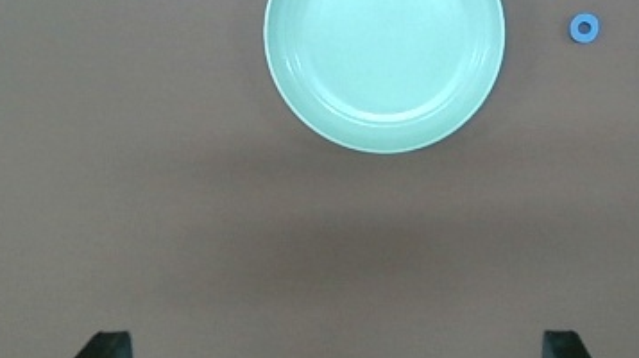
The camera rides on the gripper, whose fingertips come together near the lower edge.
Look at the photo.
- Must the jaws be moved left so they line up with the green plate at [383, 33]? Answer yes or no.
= no
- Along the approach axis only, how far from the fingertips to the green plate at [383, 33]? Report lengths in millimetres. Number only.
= 428
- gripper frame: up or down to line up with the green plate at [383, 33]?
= up
